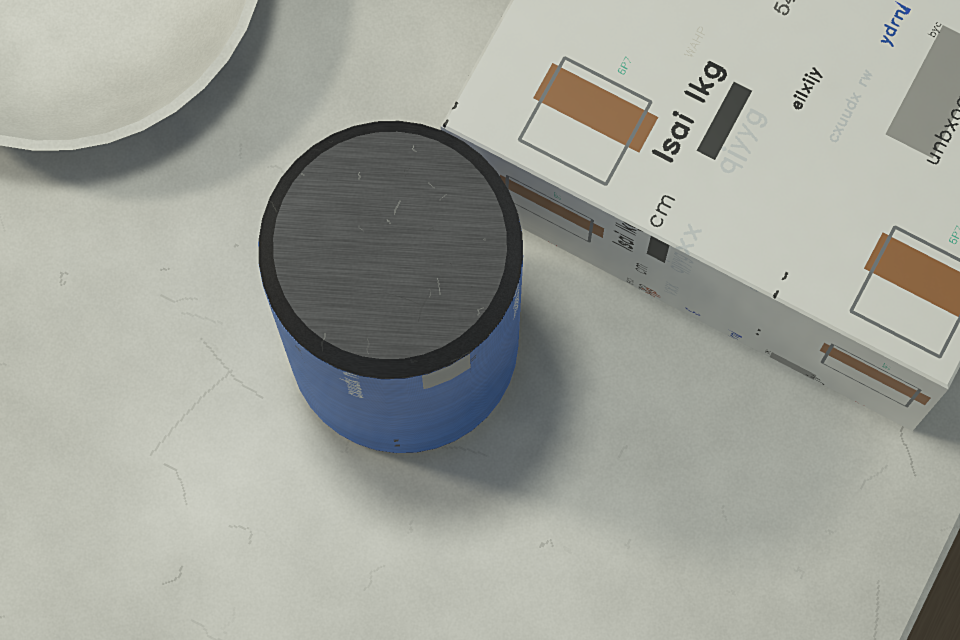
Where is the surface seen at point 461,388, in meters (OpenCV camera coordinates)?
(-0.005, 0.018, 0.746)

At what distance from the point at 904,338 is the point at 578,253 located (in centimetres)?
11.1

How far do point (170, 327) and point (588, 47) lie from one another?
0.151 m

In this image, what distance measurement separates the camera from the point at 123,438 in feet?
2.701

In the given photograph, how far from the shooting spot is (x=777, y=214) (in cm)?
76.7

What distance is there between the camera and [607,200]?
0.768 m

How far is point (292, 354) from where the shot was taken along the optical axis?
74.4 cm

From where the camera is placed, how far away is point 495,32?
2.554 feet

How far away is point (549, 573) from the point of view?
2.673 feet

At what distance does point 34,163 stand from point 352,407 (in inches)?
5.70

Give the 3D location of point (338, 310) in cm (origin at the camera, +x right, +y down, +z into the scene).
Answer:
(-3.5, -0.2, 70.6)

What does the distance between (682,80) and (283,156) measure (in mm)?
131

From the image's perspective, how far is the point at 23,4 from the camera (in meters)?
0.846

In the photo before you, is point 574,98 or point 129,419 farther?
point 129,419

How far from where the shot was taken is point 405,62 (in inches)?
33.32

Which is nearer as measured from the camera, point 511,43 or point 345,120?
point 511,43

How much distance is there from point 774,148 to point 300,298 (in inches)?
5.72

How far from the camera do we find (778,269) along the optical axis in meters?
0.764

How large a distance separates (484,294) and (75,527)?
0.174m

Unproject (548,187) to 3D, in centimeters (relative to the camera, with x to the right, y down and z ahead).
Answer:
(1.9, -3.6, 77.5)
